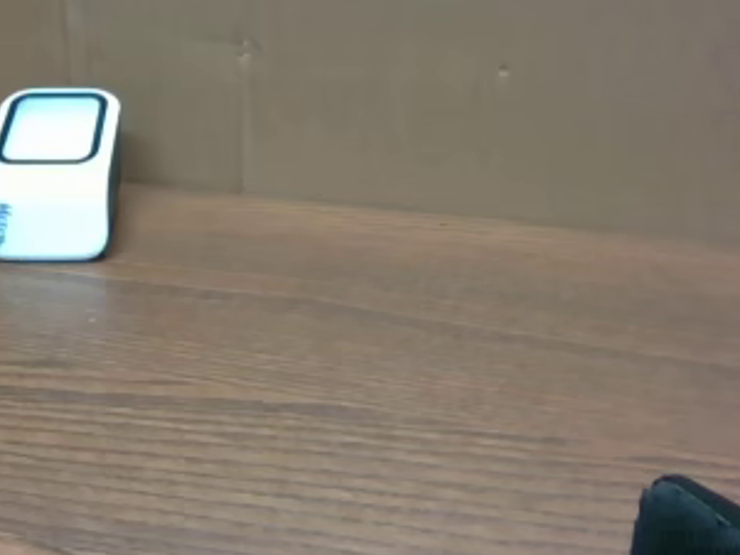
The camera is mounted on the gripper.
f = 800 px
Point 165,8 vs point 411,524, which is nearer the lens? Point 411,524, I think.
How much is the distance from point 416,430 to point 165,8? They're about 15 inches apart.
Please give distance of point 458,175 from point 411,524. Estimated: 13 inches.
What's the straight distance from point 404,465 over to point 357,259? approx 8 inches
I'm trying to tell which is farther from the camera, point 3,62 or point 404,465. The more distant is point 3,62.
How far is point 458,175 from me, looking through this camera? It's roughly 24 inches from the lens.
